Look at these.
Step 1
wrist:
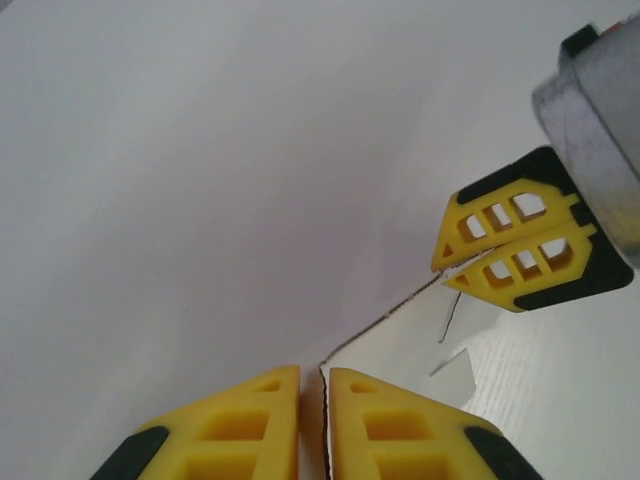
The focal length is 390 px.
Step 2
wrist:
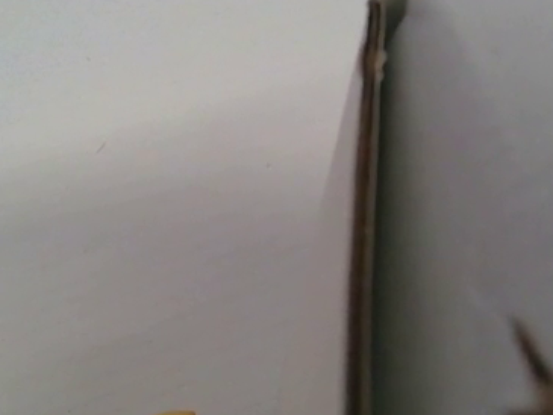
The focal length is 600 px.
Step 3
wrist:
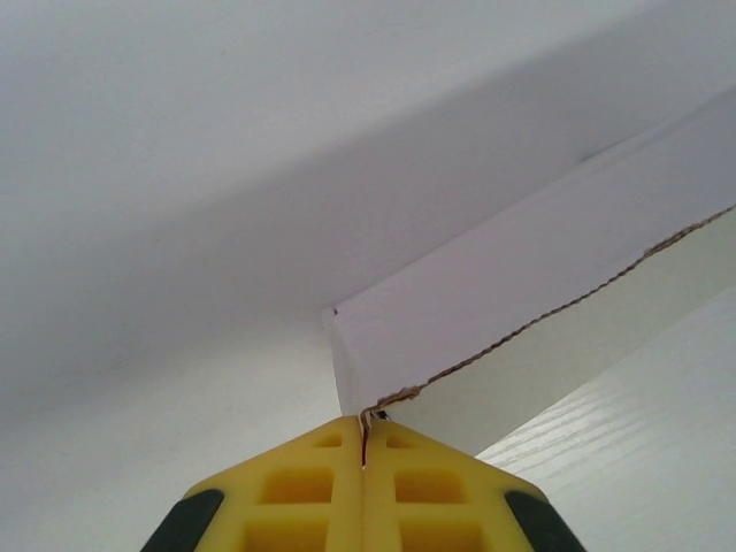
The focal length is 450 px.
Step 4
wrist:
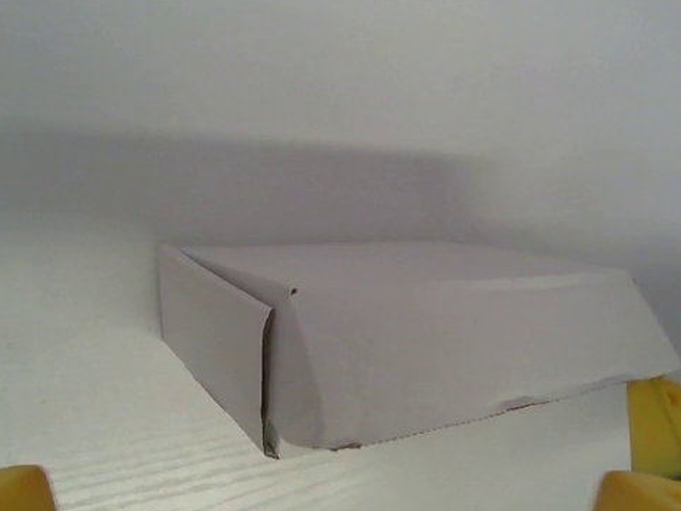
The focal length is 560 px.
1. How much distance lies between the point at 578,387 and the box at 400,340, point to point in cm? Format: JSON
{"estimate_cm": 6.3}
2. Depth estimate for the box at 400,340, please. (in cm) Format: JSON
{"estimate_cm": 13.6}
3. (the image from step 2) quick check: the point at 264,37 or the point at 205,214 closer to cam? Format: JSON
{"estimate": "point at 205,214"}
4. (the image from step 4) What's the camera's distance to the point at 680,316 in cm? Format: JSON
{"estimate_cm": 43.5}
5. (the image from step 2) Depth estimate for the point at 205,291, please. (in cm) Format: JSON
{"estimate_cm": 13.9}
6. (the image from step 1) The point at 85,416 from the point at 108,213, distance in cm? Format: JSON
{"estimate_cm": 16.1}
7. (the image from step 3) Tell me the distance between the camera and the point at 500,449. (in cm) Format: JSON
{"estimate_cm": 20.5}
